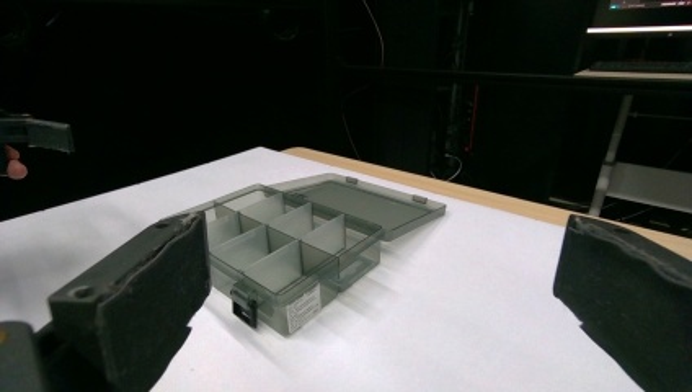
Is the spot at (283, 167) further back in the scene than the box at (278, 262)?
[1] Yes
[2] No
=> 1
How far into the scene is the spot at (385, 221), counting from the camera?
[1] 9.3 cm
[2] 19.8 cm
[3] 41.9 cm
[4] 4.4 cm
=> 3
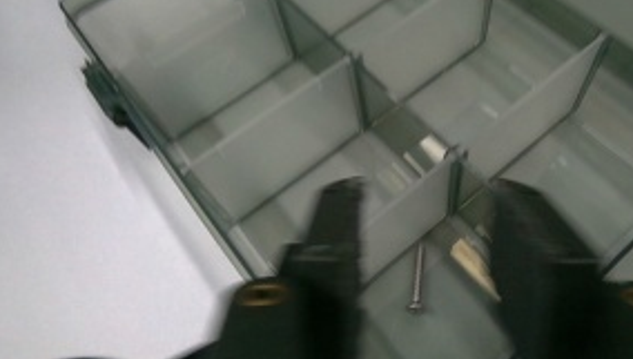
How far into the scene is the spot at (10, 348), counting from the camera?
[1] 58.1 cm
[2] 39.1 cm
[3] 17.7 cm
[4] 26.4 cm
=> 3
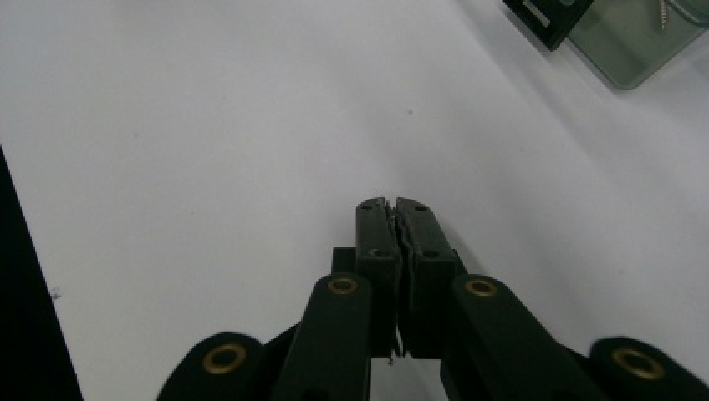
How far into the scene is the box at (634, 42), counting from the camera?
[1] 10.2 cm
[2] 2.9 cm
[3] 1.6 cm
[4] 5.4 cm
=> 1
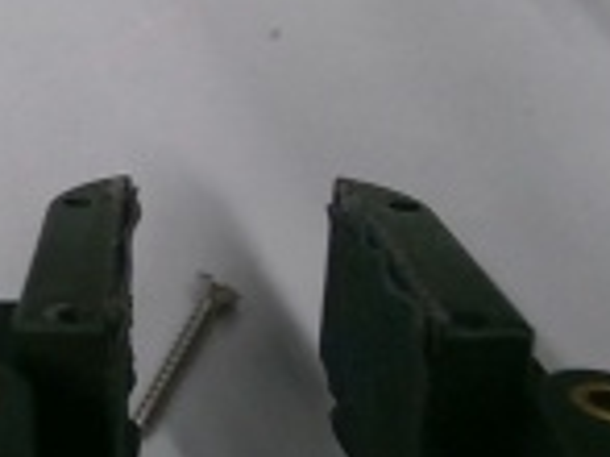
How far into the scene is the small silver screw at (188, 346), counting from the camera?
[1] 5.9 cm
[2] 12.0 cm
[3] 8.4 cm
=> 2
